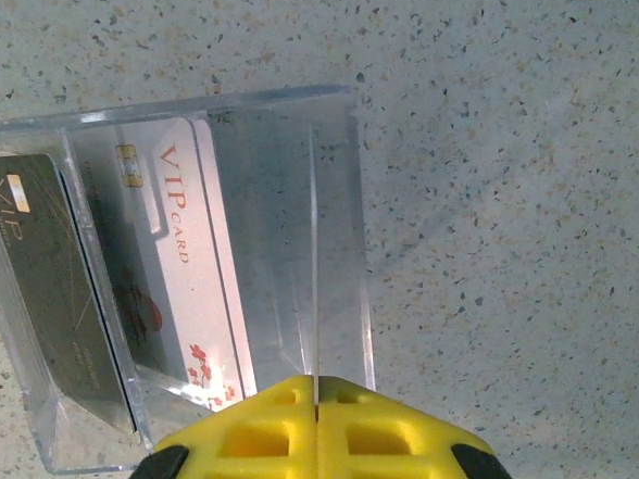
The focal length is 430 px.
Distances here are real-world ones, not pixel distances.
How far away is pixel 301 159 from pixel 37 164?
8.4 cm

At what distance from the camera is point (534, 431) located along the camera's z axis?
22.2 cm

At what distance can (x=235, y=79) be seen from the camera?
14.7 centimetres

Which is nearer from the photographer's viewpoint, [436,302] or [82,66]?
[82,66]

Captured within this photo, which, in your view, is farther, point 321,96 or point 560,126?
point 560,126

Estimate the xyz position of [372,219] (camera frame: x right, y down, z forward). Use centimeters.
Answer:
(2.1, -0.8, 17.1)

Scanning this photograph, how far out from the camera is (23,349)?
0.160 meters

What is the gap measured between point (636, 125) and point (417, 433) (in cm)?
18.2

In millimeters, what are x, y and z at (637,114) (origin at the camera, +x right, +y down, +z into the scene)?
(133, -52, 179)

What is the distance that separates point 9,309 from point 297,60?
0.140 m

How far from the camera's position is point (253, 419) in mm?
70

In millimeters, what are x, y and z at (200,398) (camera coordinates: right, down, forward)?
(-37, 49, 130)

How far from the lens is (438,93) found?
0.161 meters

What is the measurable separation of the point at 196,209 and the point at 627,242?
0.197 metres

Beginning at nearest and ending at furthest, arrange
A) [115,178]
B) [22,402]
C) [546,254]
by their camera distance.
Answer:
[115,178], [22,402], [546,254]

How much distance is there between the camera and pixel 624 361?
21.9 centimetres

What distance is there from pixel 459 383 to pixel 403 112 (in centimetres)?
12.9

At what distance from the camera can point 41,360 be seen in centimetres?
16.3

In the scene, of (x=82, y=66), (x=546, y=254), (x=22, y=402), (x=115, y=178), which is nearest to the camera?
(x=115, y=178)

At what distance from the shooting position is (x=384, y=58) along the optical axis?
0.505 ft

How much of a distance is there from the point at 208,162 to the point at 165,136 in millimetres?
14

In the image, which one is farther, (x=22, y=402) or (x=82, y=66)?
(x=22, y=402)

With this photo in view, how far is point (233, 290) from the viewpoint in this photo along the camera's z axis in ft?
0.346
